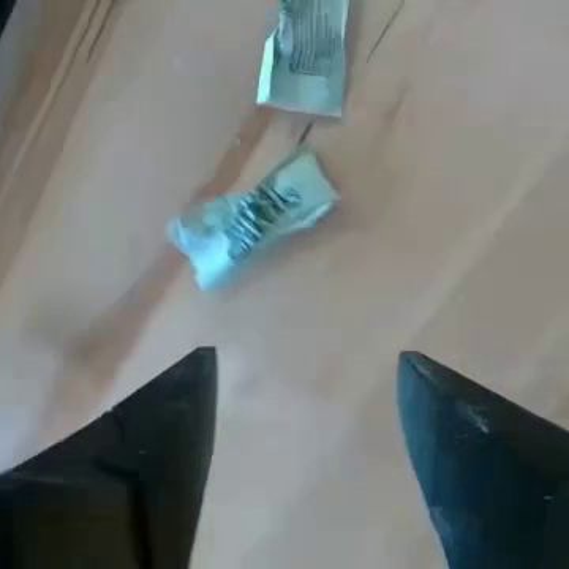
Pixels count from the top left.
Query: If we only count the gripper's forward direction, how far is the green-and-white Truvia sachet @ (302, 76) from the fingertips?
Result: About 8.9 cm
